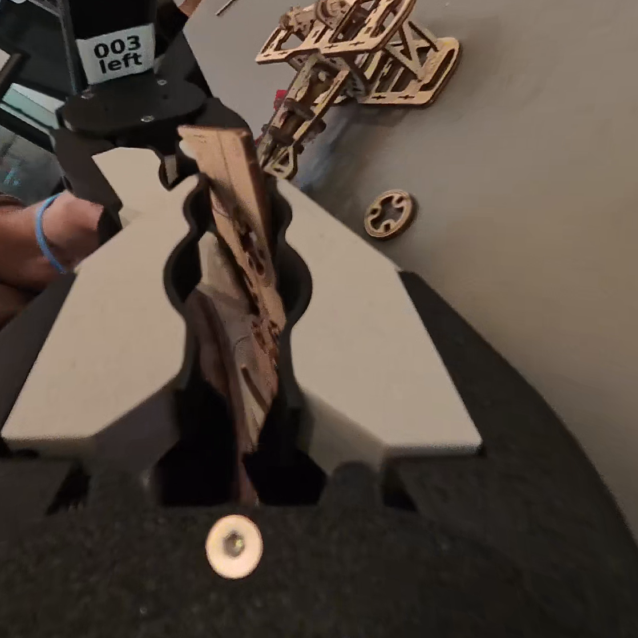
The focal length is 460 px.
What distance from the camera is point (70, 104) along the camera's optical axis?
0.645ft

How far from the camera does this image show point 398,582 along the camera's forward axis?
55 millimetres

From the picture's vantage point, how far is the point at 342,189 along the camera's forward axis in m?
0.248

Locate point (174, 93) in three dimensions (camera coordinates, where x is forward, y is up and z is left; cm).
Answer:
(21.4, 12.0, 7.6)

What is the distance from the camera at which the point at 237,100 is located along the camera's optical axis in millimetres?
401

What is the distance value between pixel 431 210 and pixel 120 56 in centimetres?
17.3

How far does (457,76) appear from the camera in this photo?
218 millimetres

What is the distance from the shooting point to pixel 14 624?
47mm

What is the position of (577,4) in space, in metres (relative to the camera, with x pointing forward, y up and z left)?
(0.185, 0.131, -0.104)

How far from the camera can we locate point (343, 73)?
0.775ft

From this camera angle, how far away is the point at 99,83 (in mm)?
211

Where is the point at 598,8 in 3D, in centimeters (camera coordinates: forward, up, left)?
(17.9, 12.4, -10.8)

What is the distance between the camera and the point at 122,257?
92 mm
